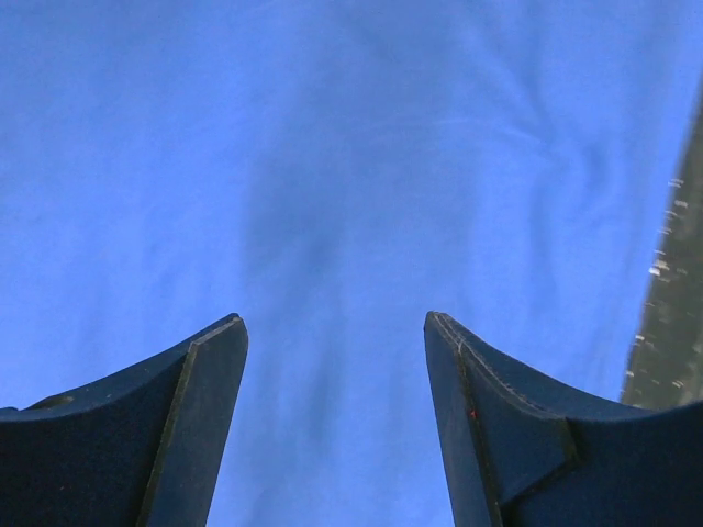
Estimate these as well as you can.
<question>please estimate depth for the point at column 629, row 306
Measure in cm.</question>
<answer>Looks like 26.7 centimeters.</answer>
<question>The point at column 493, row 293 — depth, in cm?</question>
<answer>Maybe 25.4 centimeters.</answer>
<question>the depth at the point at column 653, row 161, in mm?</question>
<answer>257 millimeters or so.</answer>
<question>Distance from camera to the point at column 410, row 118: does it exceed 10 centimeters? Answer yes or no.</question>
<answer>yes</answer>
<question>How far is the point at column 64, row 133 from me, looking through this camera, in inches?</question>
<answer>That's 8.7 inches.</answer>
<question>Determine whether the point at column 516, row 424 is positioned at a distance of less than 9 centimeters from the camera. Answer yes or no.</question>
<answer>yes</answer>
